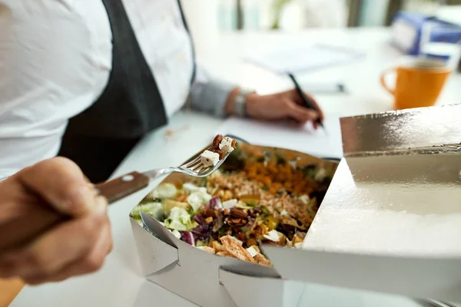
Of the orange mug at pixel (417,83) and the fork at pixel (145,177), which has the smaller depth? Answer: fork
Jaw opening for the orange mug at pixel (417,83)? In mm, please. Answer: 81
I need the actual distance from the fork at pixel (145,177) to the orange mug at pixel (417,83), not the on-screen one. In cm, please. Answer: 54.2
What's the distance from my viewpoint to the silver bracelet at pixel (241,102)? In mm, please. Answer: 896
